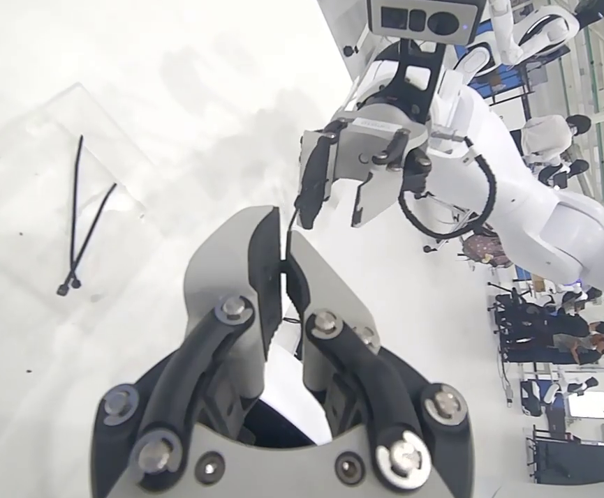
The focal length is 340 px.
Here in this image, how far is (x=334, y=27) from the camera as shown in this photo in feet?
7.112

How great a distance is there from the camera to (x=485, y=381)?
378.1 cm

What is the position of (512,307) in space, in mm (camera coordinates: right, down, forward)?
(2837, 799, 4640)

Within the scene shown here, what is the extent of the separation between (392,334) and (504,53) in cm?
192.6

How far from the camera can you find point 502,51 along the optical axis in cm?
204.8

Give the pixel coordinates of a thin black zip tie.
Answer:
[291,222]

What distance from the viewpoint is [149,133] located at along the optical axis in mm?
255

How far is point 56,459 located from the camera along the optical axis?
0.580 feet

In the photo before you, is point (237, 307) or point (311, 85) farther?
point (311, 85)

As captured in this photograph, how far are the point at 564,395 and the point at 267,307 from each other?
6219 millimetres

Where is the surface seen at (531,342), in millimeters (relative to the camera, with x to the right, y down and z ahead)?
(3076, 1264, 4595)

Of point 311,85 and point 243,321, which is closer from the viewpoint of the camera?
point 243,321

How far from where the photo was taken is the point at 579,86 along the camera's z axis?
184.01 inches

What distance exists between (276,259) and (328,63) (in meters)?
0.525

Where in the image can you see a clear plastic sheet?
[35,143]

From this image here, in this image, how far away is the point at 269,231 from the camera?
121mm

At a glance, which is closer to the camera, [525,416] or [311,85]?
[311,85]

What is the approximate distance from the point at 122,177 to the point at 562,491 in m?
0.498

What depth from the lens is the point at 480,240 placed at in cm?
277.7
